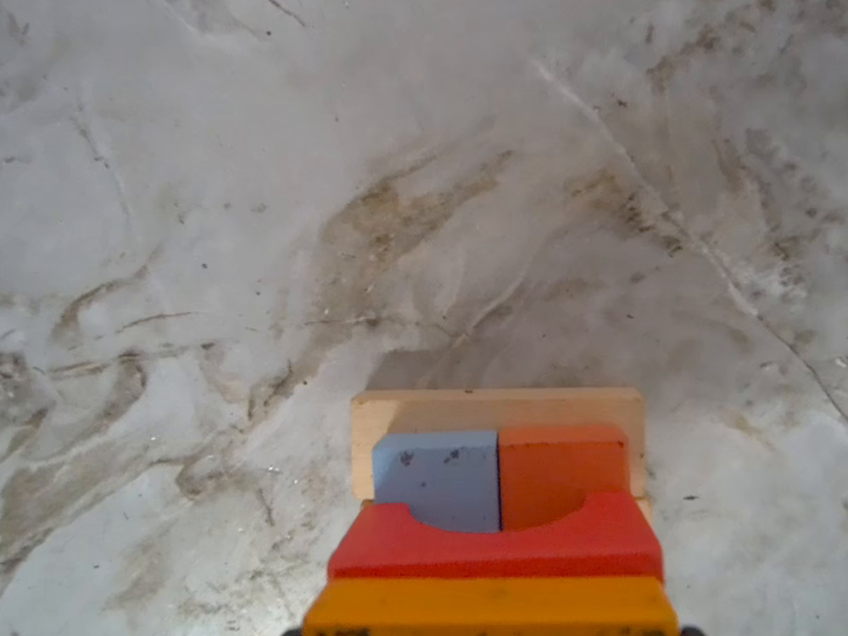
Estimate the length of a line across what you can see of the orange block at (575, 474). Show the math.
Actual span: about 2.9 cm
Opposite edges: (499, 479), (627, 472)
Span in pixels = sqrt((627 - 499)^2 + (479 - 472)^2) = 128 px
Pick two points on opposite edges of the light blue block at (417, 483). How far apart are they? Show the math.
Actual span: about 2.8 cm
Opposite edges: (374, 485), (498, 480)
Span in pixels = sqrt((498 - 374)^2 + (485 - 480)^2) = 124 px
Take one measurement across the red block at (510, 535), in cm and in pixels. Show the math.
Actual span: about 6.0 cm
Opposite edges: (345, 535), (656, 536)
Span in pixels = sqrt((656 - 345)^2 + (536 - 535)^2) = 311 px
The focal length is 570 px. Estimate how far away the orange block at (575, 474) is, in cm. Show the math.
Distance = focal length * actual span / span in pixels = 570 * 2.9 / 128 = 12.9 cm
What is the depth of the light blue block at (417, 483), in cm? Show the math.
Distance = focal length * actual span / span in pixels = 570 * 2.8 / 124 = 12.9 cm
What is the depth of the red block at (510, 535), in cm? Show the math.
Distance = focal length * actual span / span in pixels = 570 * 6.0 / 311 = 11.0 cm
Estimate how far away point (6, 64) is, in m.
0.157
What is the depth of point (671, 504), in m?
0.159
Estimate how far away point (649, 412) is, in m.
0.157
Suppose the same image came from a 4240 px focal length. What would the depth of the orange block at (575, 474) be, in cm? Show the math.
Distance = focal length * actual span / span in pixels = 4240 * 2.9 / 128 = 96.1 cm
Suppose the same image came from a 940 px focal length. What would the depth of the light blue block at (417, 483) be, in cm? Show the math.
Distance = focal length * actual span / span in pixels = 940 * 2.8 / 124 = 21.2 cm
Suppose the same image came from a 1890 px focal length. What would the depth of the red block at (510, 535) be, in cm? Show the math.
Distance = focal length * actual span / span in pixels = 1890 * 6.0 / 311 = 36.5 cm
